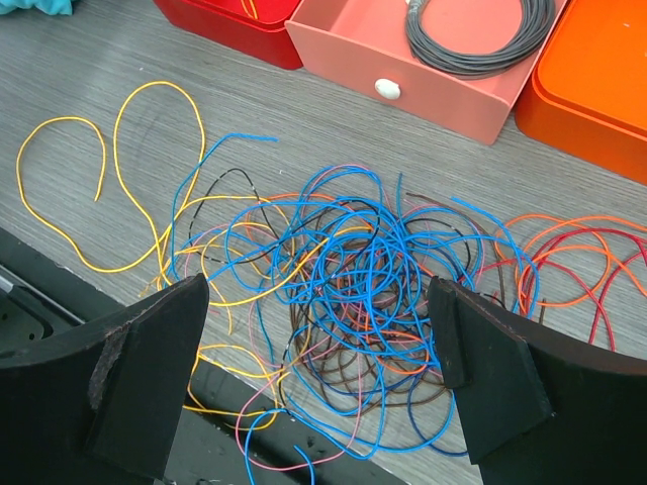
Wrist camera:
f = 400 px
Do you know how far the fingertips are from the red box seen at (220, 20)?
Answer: 307 millimeters
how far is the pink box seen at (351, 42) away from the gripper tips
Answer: 215 millimeters
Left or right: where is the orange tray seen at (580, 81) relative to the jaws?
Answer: right
